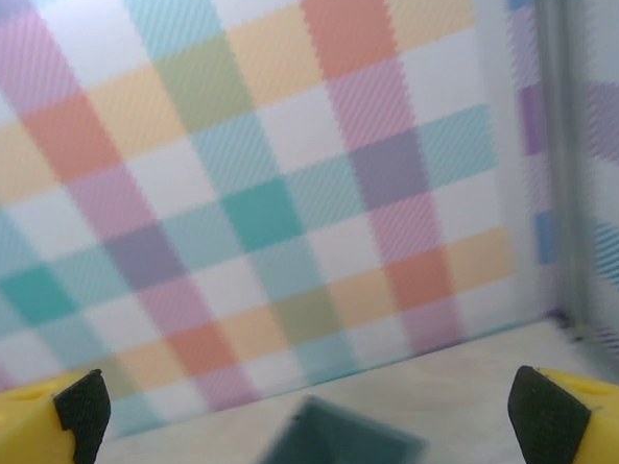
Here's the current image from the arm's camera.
Q1. camera to the surface at x=349, y=416 distance pls
(in inches) Digits only.
A1. 17.3

Q2. Guess how far the surface at x=423, y=423 is from the lens. (in inches) Digits only.
A2. 20.6

Q3. Depth of the surface at x=539, y=220 from the viewer? (in inches) Digits only.
A3. 22.7

Q4. distance from camera to the surface at x=109, y=269? (in inches) Digits only.
A4. 22.2

Q5. Could you work out the distance between the surface at x=407, y=206 and the surface at x=349, y=416? (in inches) Digits only.
A5. 10.8

Q6. Along the viewing direction, how far away is the surface at x=127, y=253? (in inches) Digits only.
A6. 21.9

Q7. What's the depth to the surface at x=319, y=193? (in inches) Digits only.
A7. 21.1

